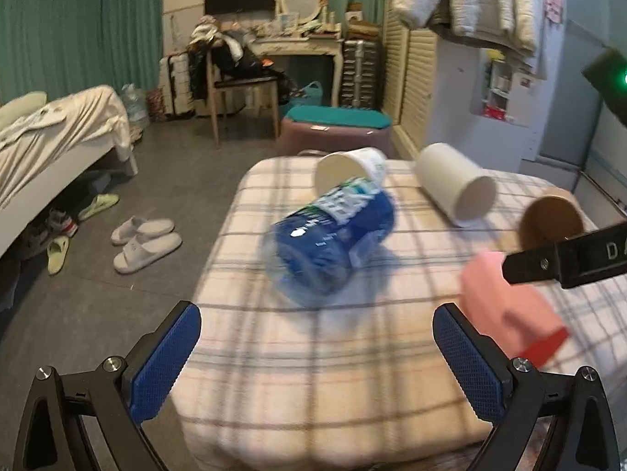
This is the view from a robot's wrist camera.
If the camera photo were rotated 360 degrees, which side of the blue-labelled plastic bottle at pixel [312, 252] would the white cup at pixel [460, 188] appear on: left or right?
right
Compared with the blue-labelled plastic bottle at pixel [312, 252], does the white cup at pixel [460, 188] need the focus ring turned more toward minimum focus?
no
After turning the printed photo 180 degrees, which side of the brown paper cup at pixel [552, 219] is the blue-labelled plastic bottle at pixel [312, 252] on, right or left?
right
In a re-render with exponential distance fog, which would show weaker contrast, the white cup at pixel [460, 188] or the blue-labelled plastic bottle at pixel [312, 252]?
the white cup
From which side should air be blown at the brown paper cup at pixel [552, 219] to move it away from the photo's middle, left or right?
left
